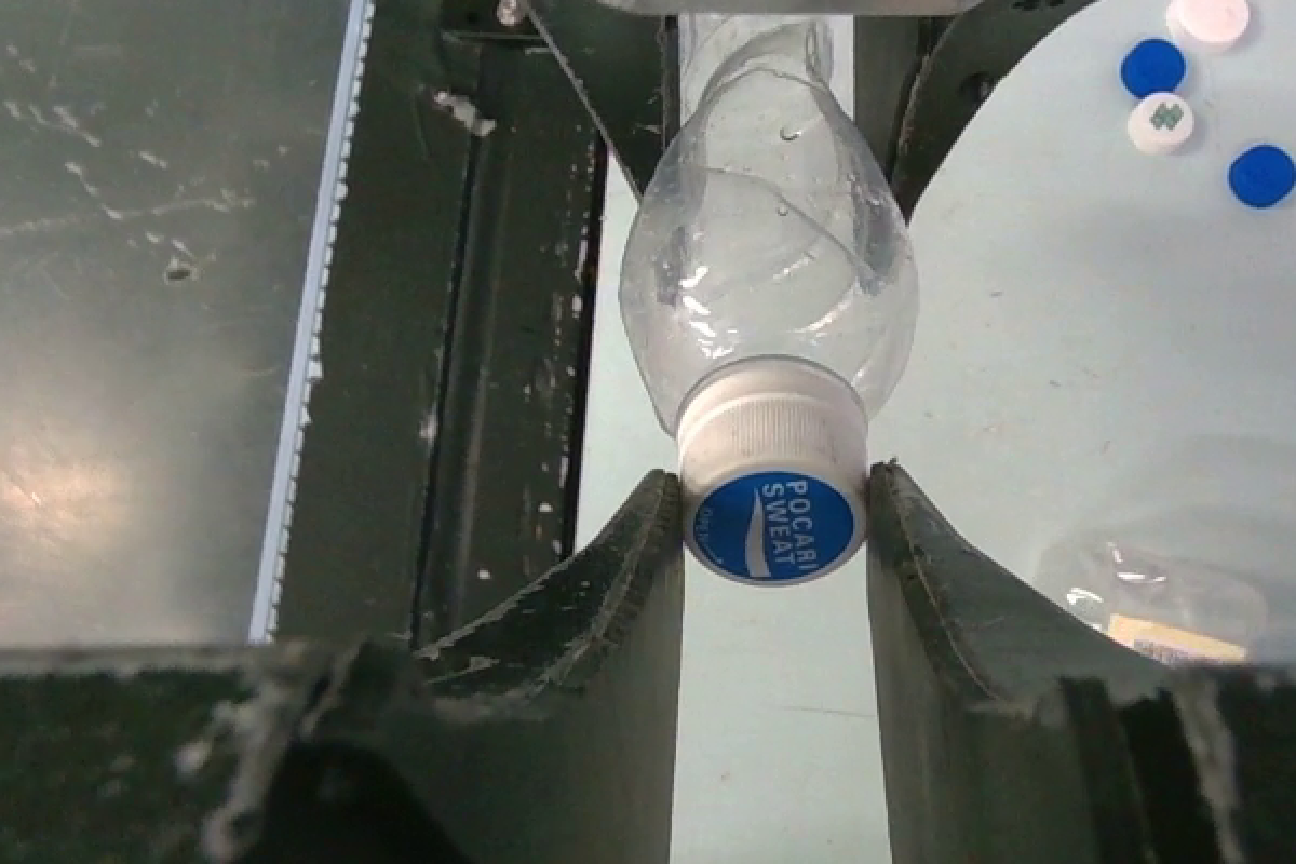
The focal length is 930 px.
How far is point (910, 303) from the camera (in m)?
0.179
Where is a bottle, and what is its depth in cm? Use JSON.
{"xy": [770, 284], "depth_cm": 16.2}
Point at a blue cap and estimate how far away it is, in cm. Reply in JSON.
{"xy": [1152, 70], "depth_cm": 47.3}
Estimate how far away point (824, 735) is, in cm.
40.2
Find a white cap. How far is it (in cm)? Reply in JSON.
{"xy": [770, 420], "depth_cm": 14.2}
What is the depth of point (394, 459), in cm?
41.6
